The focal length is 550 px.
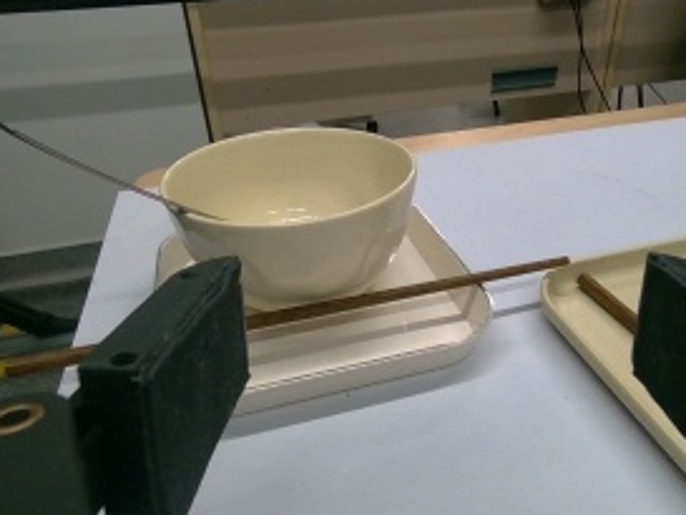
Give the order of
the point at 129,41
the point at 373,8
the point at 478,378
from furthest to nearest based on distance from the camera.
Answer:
1. the point at 373,8
2. the point at 129,41
3. the point at 478,378

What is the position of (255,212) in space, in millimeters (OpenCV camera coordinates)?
(-49, -25, 311)

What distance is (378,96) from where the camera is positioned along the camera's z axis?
149.8cm

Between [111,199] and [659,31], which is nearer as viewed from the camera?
[111,199]

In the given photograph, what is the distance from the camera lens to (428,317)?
0.872ft

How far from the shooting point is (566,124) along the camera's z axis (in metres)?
0.553

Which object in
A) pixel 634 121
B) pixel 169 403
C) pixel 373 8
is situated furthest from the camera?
pixel 373 8

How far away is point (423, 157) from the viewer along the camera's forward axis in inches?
17.79

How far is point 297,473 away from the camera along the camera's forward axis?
0.650ft

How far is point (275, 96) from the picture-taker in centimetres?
143.7

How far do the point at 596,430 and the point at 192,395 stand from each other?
178 millimetres

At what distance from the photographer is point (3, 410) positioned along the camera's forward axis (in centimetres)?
6.6

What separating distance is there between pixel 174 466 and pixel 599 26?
178.6 centimetres

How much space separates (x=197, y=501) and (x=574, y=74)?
171.1 centimetres

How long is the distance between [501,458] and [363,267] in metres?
0.099

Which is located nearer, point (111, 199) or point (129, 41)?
point (129, 41)

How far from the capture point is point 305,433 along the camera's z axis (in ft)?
0.703

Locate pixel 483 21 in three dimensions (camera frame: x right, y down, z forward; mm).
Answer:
(383, -642, 1450)

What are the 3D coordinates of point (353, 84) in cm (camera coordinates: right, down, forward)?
(2.9, -46.6, 146.5)

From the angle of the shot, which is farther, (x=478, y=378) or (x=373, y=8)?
(x=373, y=8)

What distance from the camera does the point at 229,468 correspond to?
7.99 inches

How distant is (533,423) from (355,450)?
0.070 metres

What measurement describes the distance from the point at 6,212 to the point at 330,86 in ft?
2.830
